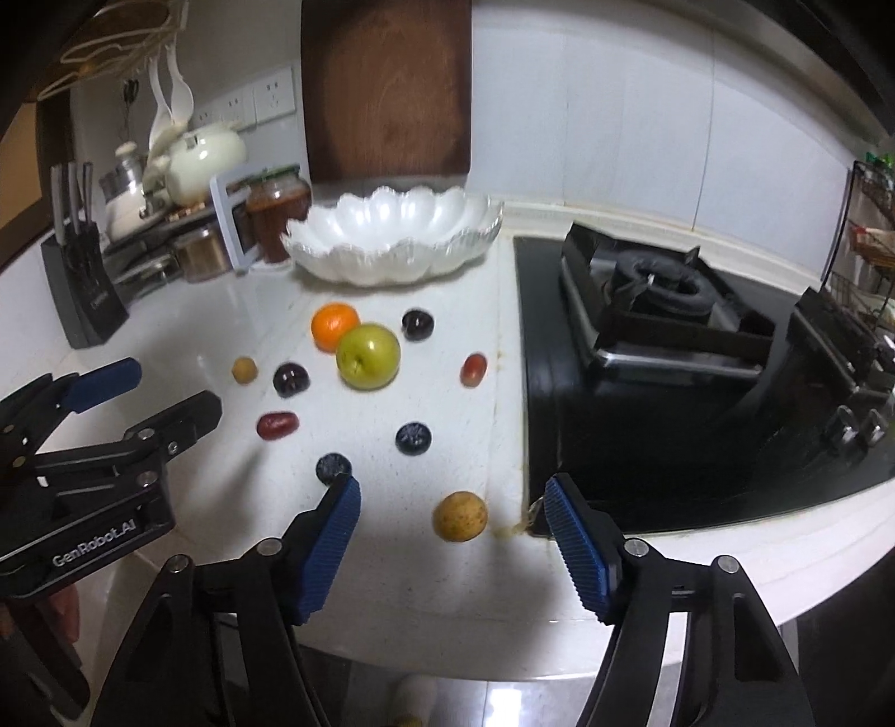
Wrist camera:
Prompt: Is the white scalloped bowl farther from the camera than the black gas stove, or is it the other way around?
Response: the white scalloped bowl

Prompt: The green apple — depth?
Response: 23.5 centimetres

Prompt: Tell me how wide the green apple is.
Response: 4.7 centimetres

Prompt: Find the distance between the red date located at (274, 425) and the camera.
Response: 22.0 centimetres

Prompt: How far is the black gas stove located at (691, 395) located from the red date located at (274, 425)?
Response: 32.7 centimetres

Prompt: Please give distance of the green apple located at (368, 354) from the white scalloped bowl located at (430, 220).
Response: 35.5 centimetres

